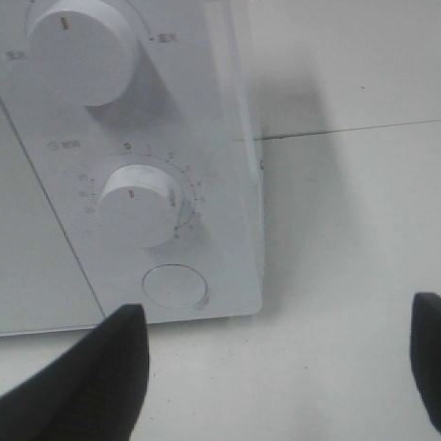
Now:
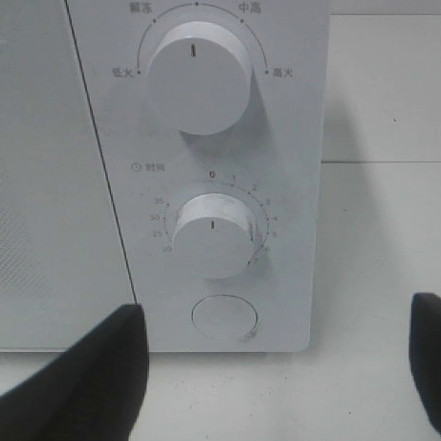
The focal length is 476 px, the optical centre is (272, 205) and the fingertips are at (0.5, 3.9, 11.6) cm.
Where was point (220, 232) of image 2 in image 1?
[140, 201]
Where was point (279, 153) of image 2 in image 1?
[186, 118]
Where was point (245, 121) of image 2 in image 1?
[144, 91]
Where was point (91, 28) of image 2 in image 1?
out of view
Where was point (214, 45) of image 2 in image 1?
[82, 16]
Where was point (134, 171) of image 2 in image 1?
[52, 150]
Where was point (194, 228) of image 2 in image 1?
[114, 198]
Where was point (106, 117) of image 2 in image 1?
[13, 100]
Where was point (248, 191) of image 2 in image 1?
[166, 160]
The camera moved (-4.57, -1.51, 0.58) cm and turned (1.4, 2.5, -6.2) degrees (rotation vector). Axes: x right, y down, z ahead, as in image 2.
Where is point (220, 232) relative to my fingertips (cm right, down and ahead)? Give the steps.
Match in image 1: (140, 201)
Lens distortion: small
Corrected for the turn = (140, 201) rotated by (-1.4, -2.5, 6.2) degrees = (118, 197)
Disparity in x = 118 - 220 = -102 px
Pixels from centre = 118 - 272 = -154 px
Depth = (focal length · move right - pixels from centre · move ahead) / disparity = (476 · (-4.57) - (-154) · 0.58) / (-102) = (-2175.32 - (-89.32)) / (-102) = -2086 / (-102) = 20.5 cm
Right of the camera = (x - centre x) · depth / focal length = (220 - 272) · 20.5 / 476 = -2.2 cm
Down from the camera = (y - centre y) · depth / focal length = (232 - 205) · 20.5 / 476 = 1.2 cm
Offset = (right, down, depth) - fingertips = (-2.2, 1.2, 20.5) - (0.5, 3.9, 11.6) = (-2.7, -2.7, 8.9) cm
Between the fingers? no
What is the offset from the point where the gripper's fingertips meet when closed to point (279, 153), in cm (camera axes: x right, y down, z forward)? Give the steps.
Match in image 1: (186, 118)
Lens distortion: small
Corrected for the turn = (186, 118) rotated by (-1.4, -2.5, 6.2) degrees = (174, 119)
Disparity in x = 174 - 279 = -105 px
Pixels from centre = 174 - 272 = -98 px
Depth = (focal length · move right - pixels from centre · move ahead) / disparity = (476 · (-4.57) - (-98) · 0.58) / (-105) = (-2175.32 - (-56.84)) / (-105) = -2118.48 / (-105) = 20.2 cm
Right of the camera = (x - centre x) · depth / focal length = (279 - 272) · 20.2 / 476 = 0.3 cm
Down from the camera = (y - centre y) · depth / focal length = (153 - 205) · 20.2 / 476 = -2.2 cm
Offset = (right, down, depth) - fingertips = (0.3, -2.2, 20.2) - (0.5, 3.9, 11.6) = (-0.2, -6.1, 8.6) cm
Between the fingers? no
